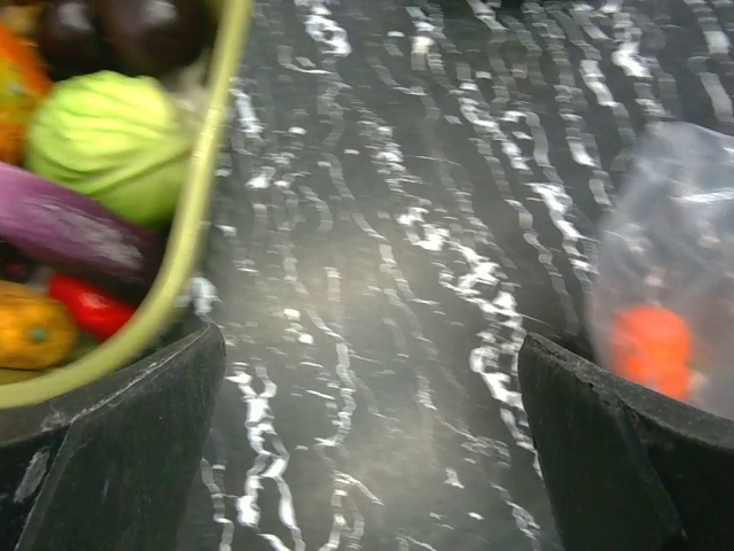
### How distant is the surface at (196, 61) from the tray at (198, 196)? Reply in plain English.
They're about 5.7 inches apart.

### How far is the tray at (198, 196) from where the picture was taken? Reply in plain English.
8.8 inches from the camera.

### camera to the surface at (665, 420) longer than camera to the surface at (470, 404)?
no

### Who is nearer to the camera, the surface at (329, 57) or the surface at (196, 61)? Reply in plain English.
The surface at (196, 61) is closer to the camera.

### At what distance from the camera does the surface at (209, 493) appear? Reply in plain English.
Estimated at 13.9 inches.

